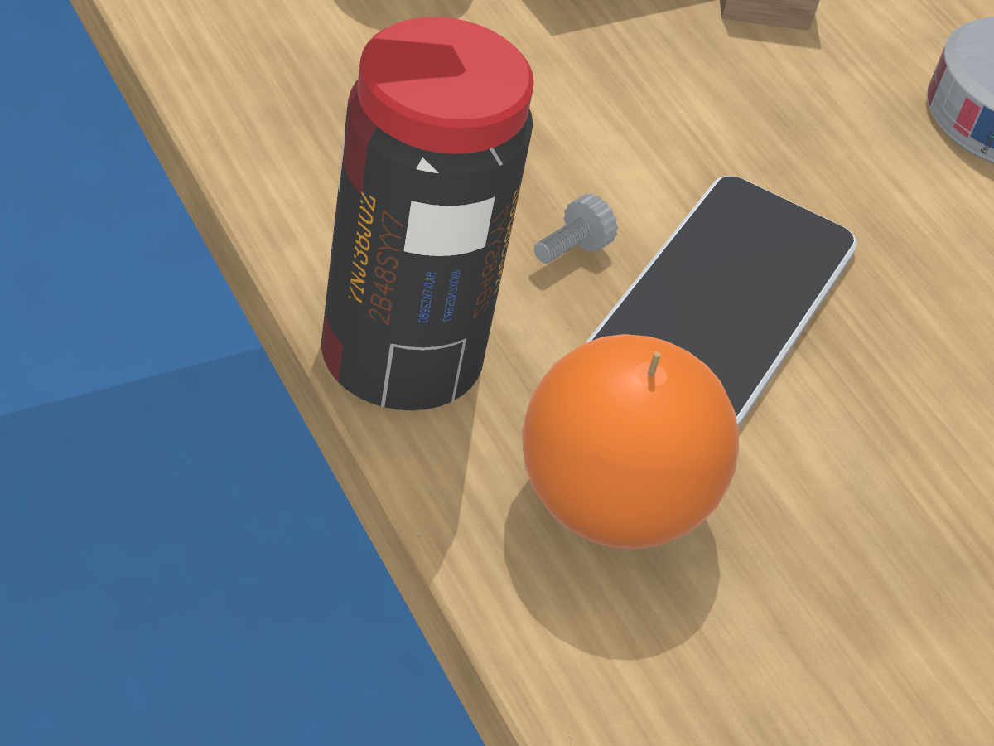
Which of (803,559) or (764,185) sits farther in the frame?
(764,185)

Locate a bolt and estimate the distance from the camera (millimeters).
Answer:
[580,229], 754 millimeters

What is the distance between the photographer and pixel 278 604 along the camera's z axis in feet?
5.40

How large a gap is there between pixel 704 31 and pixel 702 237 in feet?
0.54

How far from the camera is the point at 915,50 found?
90.9cm

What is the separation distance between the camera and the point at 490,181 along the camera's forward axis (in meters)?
0.60

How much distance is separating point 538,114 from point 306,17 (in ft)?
0.41

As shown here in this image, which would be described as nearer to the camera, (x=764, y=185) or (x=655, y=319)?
(x=655, y=319)

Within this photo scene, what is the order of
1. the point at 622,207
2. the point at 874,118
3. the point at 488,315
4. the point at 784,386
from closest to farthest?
the point at 488,315
the point at 784,386
the point at 622,207
the point at 874,118

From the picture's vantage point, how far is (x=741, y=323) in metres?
0.74

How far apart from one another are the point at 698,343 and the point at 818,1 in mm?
255

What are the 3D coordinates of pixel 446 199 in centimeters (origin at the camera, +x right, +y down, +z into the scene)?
(-1.7, -5.9, 60.3)

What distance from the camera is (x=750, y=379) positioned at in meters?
0.72

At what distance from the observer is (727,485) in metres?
0.64

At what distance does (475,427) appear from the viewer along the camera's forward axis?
2.262 ft

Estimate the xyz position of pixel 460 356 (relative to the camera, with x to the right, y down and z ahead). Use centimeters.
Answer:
(-1.4, -0.6, 66.9)

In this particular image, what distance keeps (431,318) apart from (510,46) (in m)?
0.10

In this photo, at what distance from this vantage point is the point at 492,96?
594 millimetres
